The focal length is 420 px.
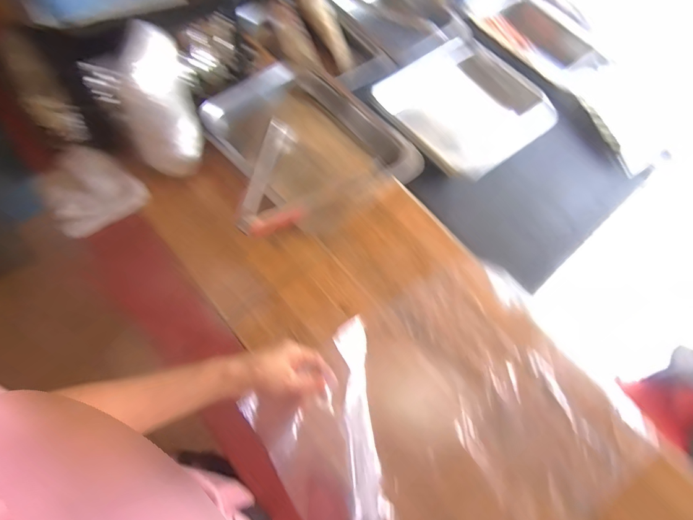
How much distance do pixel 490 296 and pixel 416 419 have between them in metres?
0.235

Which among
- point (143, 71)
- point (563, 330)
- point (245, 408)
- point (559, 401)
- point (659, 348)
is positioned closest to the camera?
point (245, 408)

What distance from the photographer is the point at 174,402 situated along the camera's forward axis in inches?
17.92

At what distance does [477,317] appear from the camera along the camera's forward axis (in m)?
0.683

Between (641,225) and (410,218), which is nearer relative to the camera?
(410,218)

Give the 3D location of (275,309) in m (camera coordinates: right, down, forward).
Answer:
(-0.111, 0.076, 0.651)

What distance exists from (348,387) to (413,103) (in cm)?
70.6

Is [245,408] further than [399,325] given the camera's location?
No

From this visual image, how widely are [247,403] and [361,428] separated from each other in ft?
0.495

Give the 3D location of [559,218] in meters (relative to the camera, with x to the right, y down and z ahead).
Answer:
(0.475, -0.093, 0.936)

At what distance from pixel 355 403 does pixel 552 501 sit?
1.010 ft

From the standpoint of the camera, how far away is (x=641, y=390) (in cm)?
117.5

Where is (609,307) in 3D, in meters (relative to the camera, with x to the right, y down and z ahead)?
(1.055, 0.190, 1.689)

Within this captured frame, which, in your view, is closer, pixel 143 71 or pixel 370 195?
pixel 143 71

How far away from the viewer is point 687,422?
1.030 metres

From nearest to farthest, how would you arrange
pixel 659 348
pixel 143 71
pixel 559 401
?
pixel 143 71 < pixel 559 401 < pixel 659 348

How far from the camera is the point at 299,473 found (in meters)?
0.510

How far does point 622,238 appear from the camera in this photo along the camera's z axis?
5.593ft

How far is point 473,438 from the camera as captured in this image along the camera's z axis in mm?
600

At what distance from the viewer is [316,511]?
50.0 cm

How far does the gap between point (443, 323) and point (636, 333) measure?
1.340m

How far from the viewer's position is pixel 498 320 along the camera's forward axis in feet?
2.238

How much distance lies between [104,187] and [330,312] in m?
0.414
